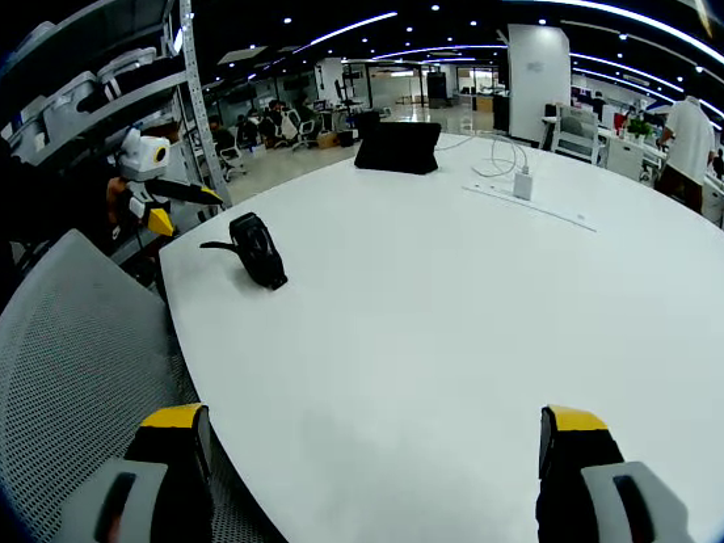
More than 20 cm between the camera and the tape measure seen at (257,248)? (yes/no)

Yes.

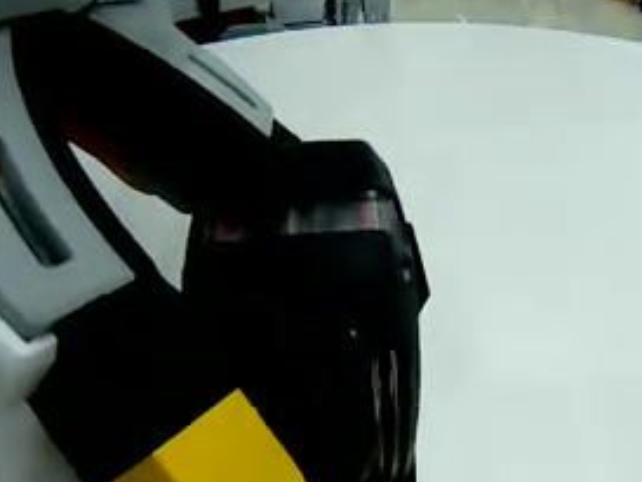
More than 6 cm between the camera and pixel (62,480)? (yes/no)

Yes.

